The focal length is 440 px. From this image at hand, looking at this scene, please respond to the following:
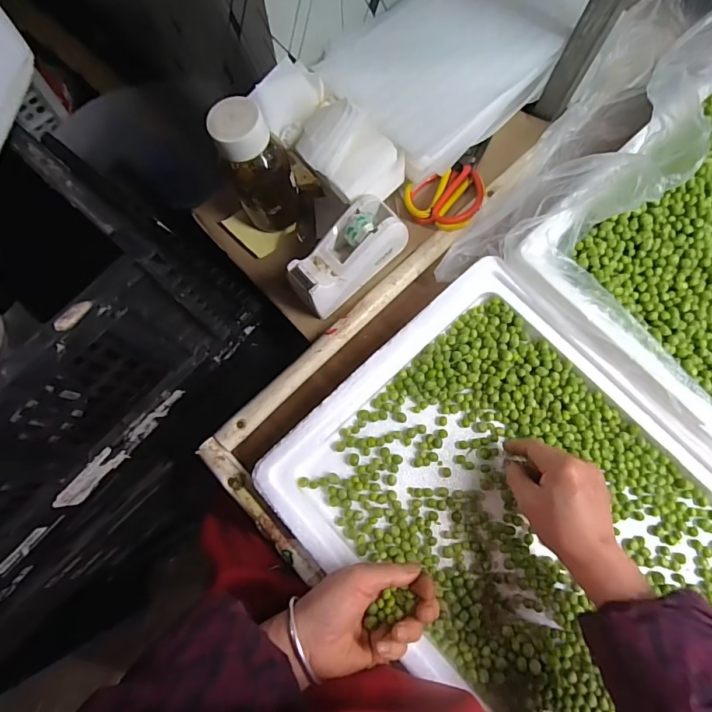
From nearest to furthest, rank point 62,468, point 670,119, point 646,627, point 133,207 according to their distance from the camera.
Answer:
1. point 646,627
2. point 62,468
3. point 670,119
4. point 133,207

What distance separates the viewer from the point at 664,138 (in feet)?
1.527

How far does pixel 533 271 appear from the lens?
47.6cm

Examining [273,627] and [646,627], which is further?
[273,627]

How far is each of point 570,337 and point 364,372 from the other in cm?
22.8

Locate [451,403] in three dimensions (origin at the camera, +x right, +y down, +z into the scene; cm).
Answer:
(10.4, 5.1, 47.7)

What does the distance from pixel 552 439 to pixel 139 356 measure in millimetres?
417

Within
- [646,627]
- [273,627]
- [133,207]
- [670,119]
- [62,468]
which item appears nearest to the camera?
[646,627]

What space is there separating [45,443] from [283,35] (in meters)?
0.461

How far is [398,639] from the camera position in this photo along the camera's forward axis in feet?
1.115

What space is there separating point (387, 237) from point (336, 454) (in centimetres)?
23.6

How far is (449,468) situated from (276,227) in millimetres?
343

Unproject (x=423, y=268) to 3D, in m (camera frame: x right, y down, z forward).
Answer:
(0.081, -0.104, 0.524)

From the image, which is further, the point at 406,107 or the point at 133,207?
the point at 133,207

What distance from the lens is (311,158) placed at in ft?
1.522

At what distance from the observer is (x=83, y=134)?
735mm

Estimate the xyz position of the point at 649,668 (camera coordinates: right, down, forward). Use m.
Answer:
(0.194, 0.206, 0.289)

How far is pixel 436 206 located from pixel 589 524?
371 millimetres

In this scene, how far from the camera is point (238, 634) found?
1.086ft

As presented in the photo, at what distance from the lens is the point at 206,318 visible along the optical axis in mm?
429

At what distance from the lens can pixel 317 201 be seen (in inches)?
22.12

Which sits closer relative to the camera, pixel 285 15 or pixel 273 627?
pixel 273 627

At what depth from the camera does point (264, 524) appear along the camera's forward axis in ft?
1.462
